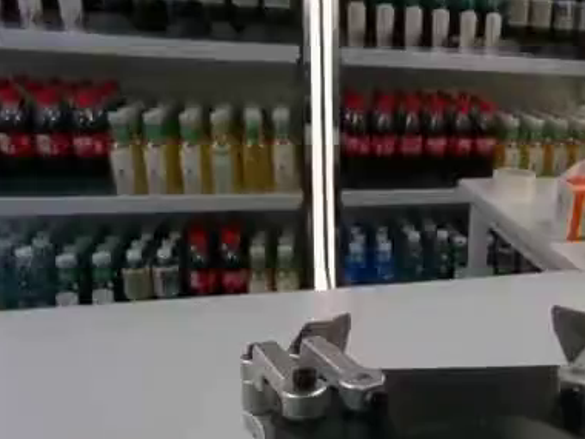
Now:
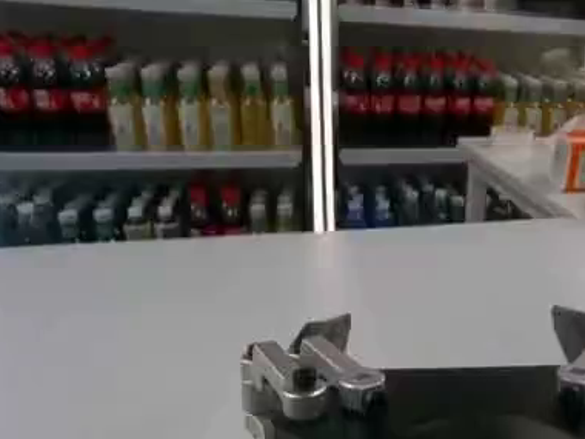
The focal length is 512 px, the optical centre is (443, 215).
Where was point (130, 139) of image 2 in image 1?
[130, 182]
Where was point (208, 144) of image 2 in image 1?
[209, 186]
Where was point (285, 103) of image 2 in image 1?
[287, 146]
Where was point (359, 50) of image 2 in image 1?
[360, 91]
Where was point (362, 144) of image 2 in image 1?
[363, 185]
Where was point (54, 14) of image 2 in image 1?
[61, 59]
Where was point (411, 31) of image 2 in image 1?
[413, 73]
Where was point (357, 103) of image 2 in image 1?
[359, 145]
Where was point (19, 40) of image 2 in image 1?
[24, 86]
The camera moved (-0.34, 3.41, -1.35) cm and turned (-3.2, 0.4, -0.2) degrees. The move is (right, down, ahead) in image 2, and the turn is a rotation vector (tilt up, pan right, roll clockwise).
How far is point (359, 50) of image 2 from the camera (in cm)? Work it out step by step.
Same point in image 1: (360, 91)
Lens distortion: small
With the camera's turn undone = (360, 91) rotated by (3.2, -0.4, 0.2) degrees = (356, 60)
Parallax in y = 60 - 50 = 10 px
Pixels from centre = 60 - 215 = -155 px
Depth = (focal length · move down - pixels from centre · move ahead) / parallax = (512 · 3.41 - (-155) · (-1.35)) / 10 = (1745.92 - 209.25) / 10 = 1536.67 / 10 = 153.7 cm
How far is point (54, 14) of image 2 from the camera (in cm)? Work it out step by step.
Same point in image 1: (61, 59)
Lens distortion: too large to triangulate
Depth ≈ 134.3 cm
